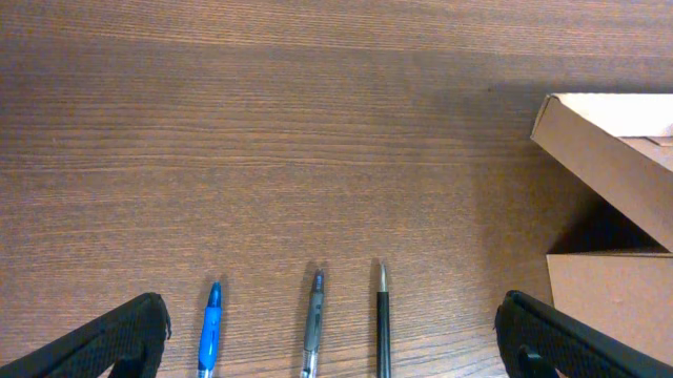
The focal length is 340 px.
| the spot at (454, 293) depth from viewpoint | 26.9 centimetres |
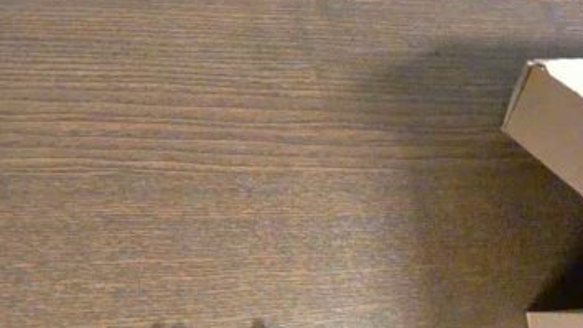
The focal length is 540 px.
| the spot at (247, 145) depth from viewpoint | 28.3 centimetres |
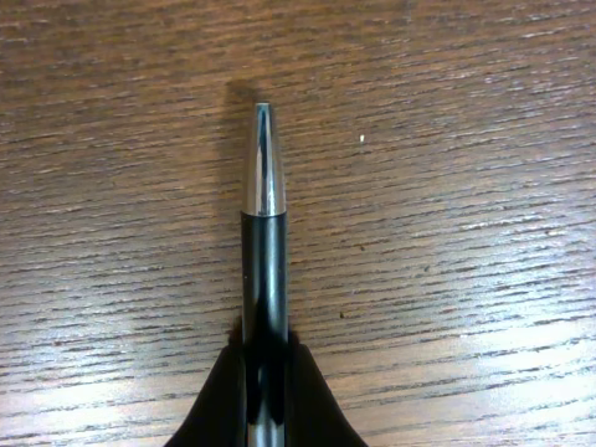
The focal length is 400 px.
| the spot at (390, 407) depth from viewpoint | 10.2 centimetres |
